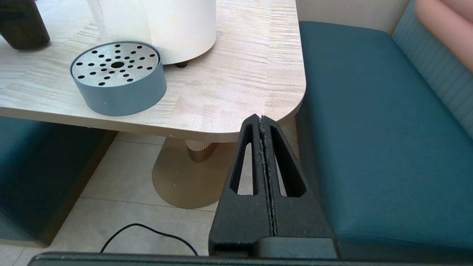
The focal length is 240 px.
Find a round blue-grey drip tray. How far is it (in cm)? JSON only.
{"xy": [117, 72], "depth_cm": 32.4}
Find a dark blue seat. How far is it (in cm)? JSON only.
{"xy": [386, 143], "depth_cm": 72.7}
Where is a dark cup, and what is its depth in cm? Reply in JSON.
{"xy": [23, 31], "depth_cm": 39.1}
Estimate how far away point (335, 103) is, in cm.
84.7
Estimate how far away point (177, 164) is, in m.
1.164
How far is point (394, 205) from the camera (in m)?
0.590
